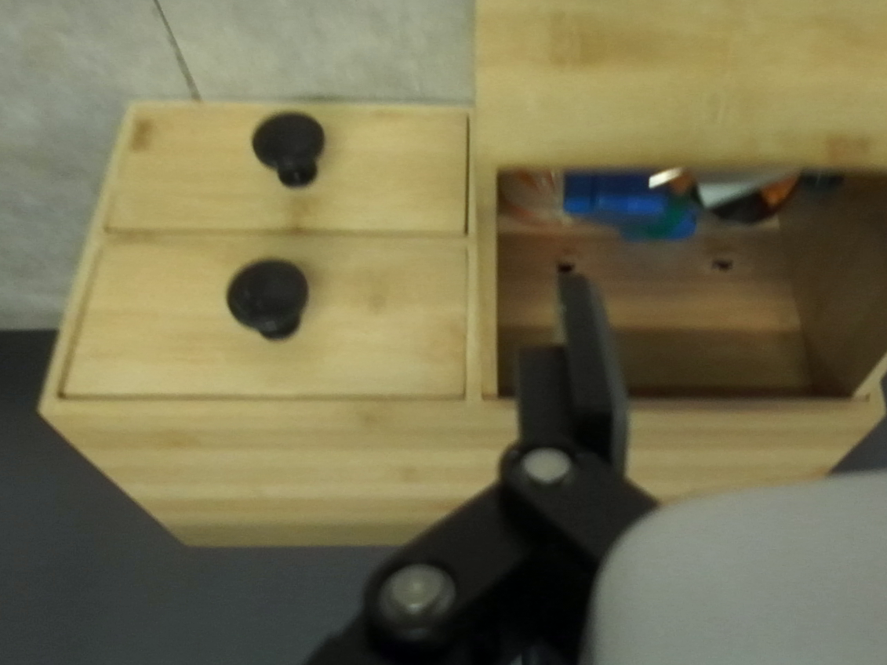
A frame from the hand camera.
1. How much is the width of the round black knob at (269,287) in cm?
approx. 3.0cm
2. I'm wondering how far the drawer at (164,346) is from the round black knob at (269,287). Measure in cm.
approx. 5.2cm
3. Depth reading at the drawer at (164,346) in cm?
approx. 34.0cm
